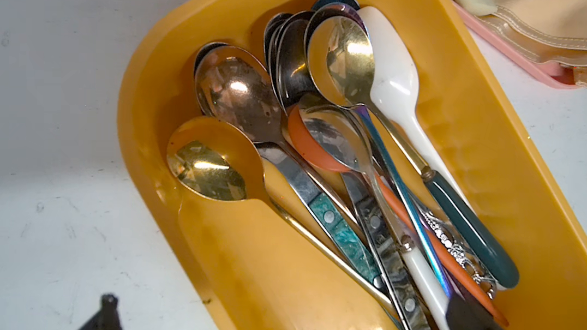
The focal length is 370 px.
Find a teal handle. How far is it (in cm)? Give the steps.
Pixel: (490, 251)
Edges: (432, 176), (515, 286)
Span in the image = √((515 - 432)² + (286 - 176)²) = 138 px
True span ≈ 8.2 cm
Depth = focal length × true span / span in the image = 370 × 8.2 / 138 = 22.0 cm
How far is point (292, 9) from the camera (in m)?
0.203
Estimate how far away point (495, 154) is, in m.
0.199
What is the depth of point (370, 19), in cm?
21.3
